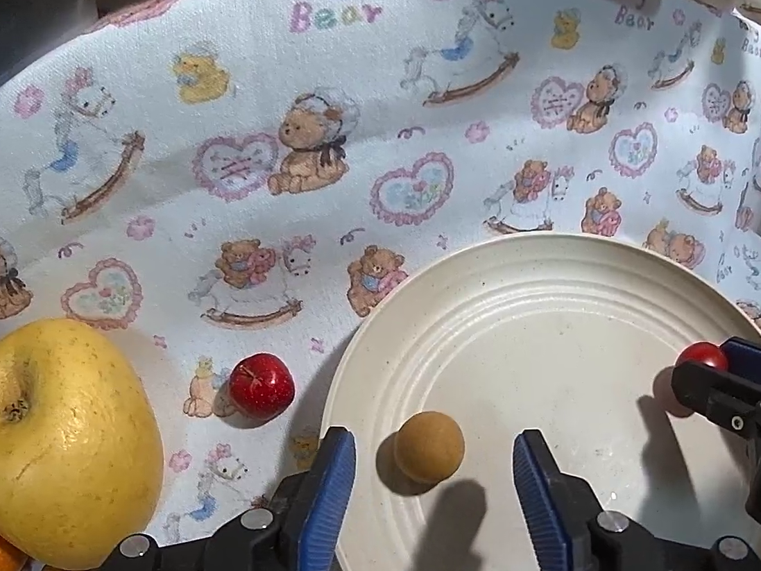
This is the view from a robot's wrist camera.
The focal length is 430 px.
<question>For a two-finger grasp, how wide is the small tan round fruit seen at (x=430, y=440)?
A) 22mm
B) 34mm</question>
<answer>A</answer>
<question>Roughly how far is the small tan round fruit seen at (x=430, y=440) from the cream plate seen at (x=549, y=333) in the actual scene?
A) 76mm
B) 17mm
C) 36mm
D) 8mm</question>
<answer>A</answer>
<question>What's the camera's distance to the cream plate?
A) 105mm
B) 177mm
C) 62mm</question>
<answer>B</answer>
